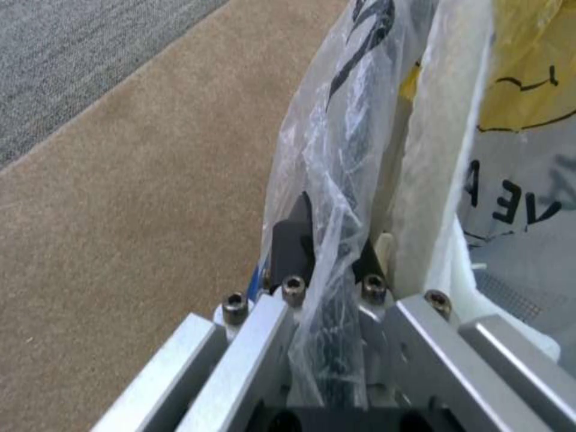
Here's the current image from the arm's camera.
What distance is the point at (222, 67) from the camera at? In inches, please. 20.1 in
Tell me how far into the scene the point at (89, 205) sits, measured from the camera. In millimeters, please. 367 mm
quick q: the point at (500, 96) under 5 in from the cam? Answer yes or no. No
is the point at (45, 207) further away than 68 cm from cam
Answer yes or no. No
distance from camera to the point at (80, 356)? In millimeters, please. 306 mm
